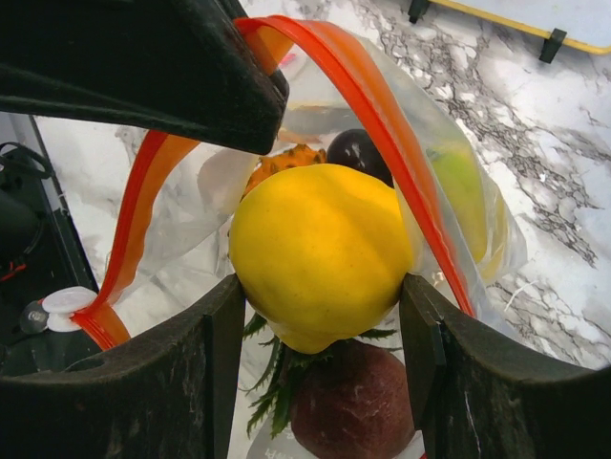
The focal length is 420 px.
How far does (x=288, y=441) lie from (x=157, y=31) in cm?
30.7

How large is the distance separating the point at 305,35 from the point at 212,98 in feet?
0.072

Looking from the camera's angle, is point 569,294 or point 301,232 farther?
point 569,294

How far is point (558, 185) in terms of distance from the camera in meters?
0.359

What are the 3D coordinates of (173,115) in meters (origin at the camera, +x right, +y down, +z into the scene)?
(-0.027, -0.023, 0.087)

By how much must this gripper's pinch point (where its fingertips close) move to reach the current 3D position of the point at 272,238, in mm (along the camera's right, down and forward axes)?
(-17, -17, -21)

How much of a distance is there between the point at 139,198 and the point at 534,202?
348 mm

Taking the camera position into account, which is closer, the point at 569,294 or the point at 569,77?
the point at 569,294

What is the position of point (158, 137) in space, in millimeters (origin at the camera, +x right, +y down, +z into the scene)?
(-36, -23, 105)

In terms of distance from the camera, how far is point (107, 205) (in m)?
0.421

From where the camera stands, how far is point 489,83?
1.352 ft

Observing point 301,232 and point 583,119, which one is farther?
point 583,119

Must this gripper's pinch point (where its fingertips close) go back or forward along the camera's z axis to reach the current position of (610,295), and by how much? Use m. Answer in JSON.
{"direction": "forward", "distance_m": 0.167}

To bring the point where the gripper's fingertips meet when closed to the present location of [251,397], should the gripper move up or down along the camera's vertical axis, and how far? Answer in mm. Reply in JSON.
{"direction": "down", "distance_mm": 113}

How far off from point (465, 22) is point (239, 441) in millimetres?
474

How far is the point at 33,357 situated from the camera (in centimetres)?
36.8

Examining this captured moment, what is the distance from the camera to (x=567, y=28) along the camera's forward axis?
1.253 feet

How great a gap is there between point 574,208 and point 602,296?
3.17 inches

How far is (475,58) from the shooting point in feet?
1.400

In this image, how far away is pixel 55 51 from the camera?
80 mm

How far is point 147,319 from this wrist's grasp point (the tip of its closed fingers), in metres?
0.269

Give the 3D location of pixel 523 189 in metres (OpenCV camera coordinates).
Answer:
(0.201, -0.036, 0.362)

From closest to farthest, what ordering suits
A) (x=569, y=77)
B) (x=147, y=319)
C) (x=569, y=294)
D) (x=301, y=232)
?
(x=301, y=232) < (x=569, y=294) < (x=147, y=319) < (x=569, y=77)

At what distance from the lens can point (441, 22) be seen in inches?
17.81

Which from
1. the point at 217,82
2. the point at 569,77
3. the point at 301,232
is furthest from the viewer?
the point at 569,77

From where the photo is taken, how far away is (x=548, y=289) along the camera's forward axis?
32.6cm
